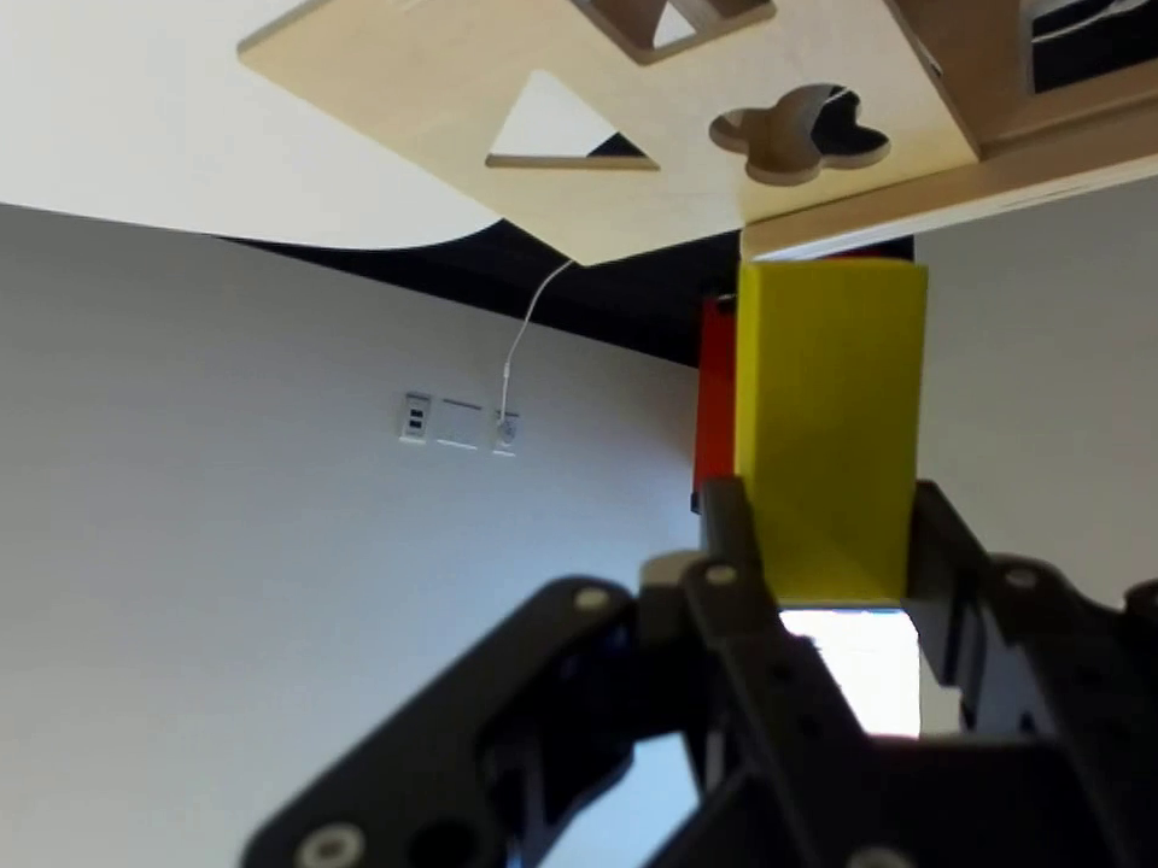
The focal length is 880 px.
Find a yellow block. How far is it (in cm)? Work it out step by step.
Location: (828, 327)
Endpoints: (822, 605), (833, 261)
Size in the image = √((833 − 822)² + (605 − 261)²) = 344 px
Real size ≈ 6.2 cm
Distance from the camera = focal length × real size ÷ size in the image = 880 × 6.2 ÷ 344 = 15.9 cm
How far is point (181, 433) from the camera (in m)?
1.950
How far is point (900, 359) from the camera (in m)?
0.155
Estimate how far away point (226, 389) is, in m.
2.005
